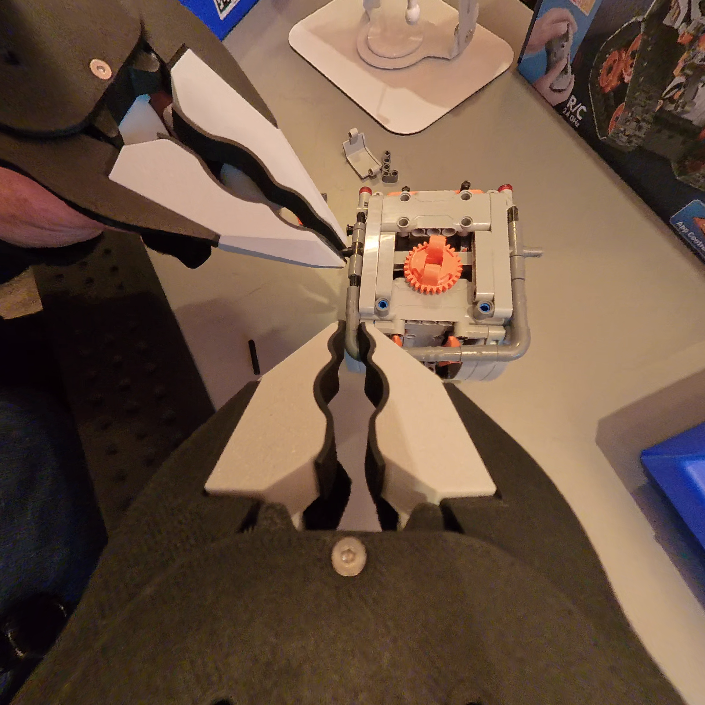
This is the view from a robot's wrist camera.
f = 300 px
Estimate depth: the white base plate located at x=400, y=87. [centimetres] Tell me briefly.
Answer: Depth: 31.8 centimeters.
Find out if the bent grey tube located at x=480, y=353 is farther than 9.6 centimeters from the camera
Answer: yes
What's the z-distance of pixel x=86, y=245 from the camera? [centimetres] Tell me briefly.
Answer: The camera is 23.0 centimeters from pixel x=86, y=245.
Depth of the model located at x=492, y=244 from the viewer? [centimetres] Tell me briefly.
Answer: It's roughly 14.6 centimeters from the lens.
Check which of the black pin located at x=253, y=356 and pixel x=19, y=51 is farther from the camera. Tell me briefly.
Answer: It's the black pin located at x=253, y=356.
